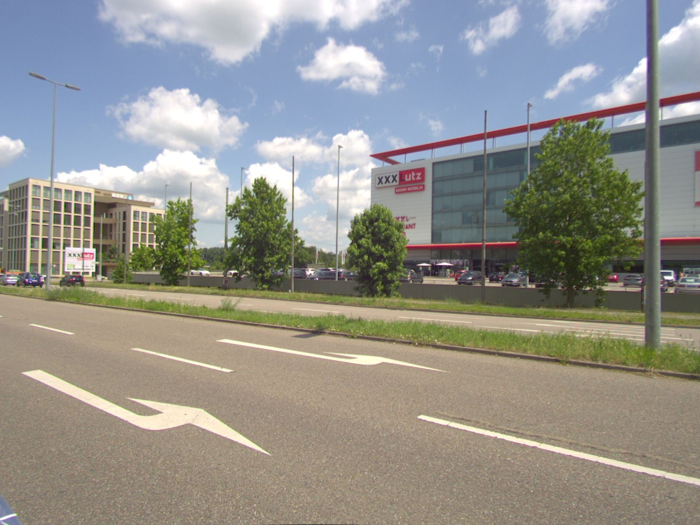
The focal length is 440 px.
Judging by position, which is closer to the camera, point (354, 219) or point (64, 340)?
point (64, 340)

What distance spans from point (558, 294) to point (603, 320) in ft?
41.0

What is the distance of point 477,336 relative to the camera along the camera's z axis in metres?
8.30

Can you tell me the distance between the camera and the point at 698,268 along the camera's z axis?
212 feet

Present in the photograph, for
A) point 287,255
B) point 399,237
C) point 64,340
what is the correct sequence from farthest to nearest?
point 287,255 → point 399,237 → point 64,340

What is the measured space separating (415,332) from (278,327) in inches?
138

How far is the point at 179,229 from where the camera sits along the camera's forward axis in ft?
167

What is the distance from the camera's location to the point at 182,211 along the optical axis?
50549 millimetres

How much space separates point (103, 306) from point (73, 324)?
18.9ft

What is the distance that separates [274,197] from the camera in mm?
40727

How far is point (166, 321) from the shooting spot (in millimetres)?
12311

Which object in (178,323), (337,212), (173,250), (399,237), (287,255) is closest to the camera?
(178,323)

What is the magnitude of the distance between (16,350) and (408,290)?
1233 inches

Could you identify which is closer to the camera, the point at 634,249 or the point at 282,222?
the point at 634,249

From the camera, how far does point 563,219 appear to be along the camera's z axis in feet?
84.4

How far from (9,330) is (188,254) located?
4153 cm

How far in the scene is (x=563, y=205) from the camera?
22911mm

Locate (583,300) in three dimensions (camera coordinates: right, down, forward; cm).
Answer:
(1504, 238, 2946)

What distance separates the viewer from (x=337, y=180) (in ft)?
140

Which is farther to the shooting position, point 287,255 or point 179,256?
point 179,256

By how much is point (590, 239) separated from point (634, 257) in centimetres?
210

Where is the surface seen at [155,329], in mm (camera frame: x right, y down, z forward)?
(-4922, 1634, 10673)

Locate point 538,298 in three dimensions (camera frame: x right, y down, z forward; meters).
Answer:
(12.88, 2.42, 31.09)
